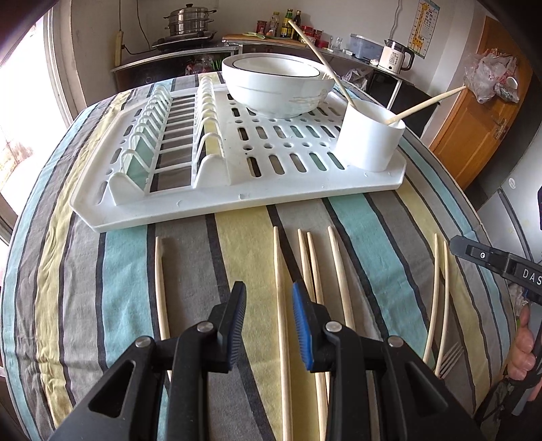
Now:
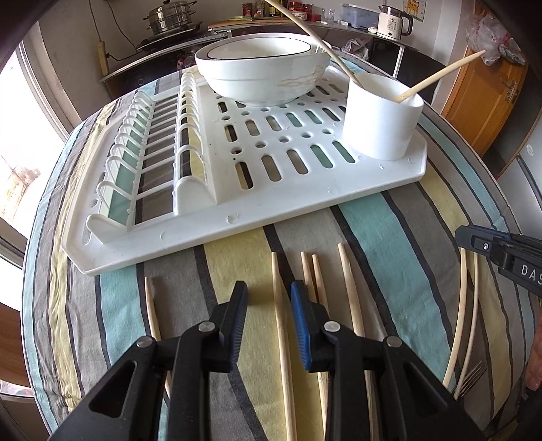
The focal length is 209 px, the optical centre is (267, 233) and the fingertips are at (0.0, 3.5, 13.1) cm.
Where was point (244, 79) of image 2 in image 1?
[262, 90]
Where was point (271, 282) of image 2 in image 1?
[272, 250]
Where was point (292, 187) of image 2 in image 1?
[293, 179]
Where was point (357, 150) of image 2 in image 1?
[347, 160]
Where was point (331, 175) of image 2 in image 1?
[325, 176]
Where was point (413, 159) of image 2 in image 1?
[393, 173]
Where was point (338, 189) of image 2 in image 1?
[330, 186]
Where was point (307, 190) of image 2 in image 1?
[305, 183]
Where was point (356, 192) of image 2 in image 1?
[344, 188]
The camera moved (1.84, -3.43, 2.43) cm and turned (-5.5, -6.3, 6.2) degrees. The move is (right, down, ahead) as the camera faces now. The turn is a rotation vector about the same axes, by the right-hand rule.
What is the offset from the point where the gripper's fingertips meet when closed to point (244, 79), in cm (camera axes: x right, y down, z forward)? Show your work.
In image 1: (262, 90)
Lens distortion: noticeable, but triangulation still works here
Without the rotation = (262, 90) rotated by (5.5, 6.3, -6.2) degrees = (268, 59)
Disparity in x = 268 − 244 = 24 px
Pixels from centre = 268 − 267 = 1 px
Depth = (focal length × move right − pixels from centre × move ahead) ÷ disparity = (209 × 1.84 − 1 × 2.43) ÷ 24 = (384.56 − 2.43) ÷ 24 = 382.13 ÷ 24 = 15.9 cm
Right of the camera ≈ -2.2 cm
Down from the camera ≈ -14.7 cm
Offset = (right, down, depth) − fingertips = (-2.2, -14.7, 15.9) − (0.0, 3.5, 13.1) = (-2.2, -18.2, 2.8) cm
Between the fingers? no
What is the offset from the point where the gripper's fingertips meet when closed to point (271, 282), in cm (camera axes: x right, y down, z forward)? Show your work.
In image 1: (272, 250)
Lens distortion: small
Without the rotation = (272, 250) rotated by (5.5, 6.3, -6.2) degrees = (296, 228)
Disparity in y = 228 − 282 = -54 px
Pixels from centre = 228 − 233 = -5 px
Depth = (focal length × move down − pixels from centre × move ahead) ÷ disparity = (209 × (-3.43) − (-5) × 2.43) ÷ (-54) = (-716.87 − (-12.15)) ÷ (-54) = -704.72 ÷ (-54) = 13.1 cm
Right of the camera = (x − centre x) × depth ÷ focal length = (271 − 267) × 13.1 ÷ 209 = 0.3 cm
Down from the camera = (y − centre y) × depth ÷ focal length = (282 − 233) × 13.1 ÷ 209 = 3.1 cm
Offset = (right, down, depth) − fingertips = (0.3, 3.1, 13.1) − (0.0, 3.5, 13.1) = (0.3, -0.4, 0.0) cm
Between the fingers? yes
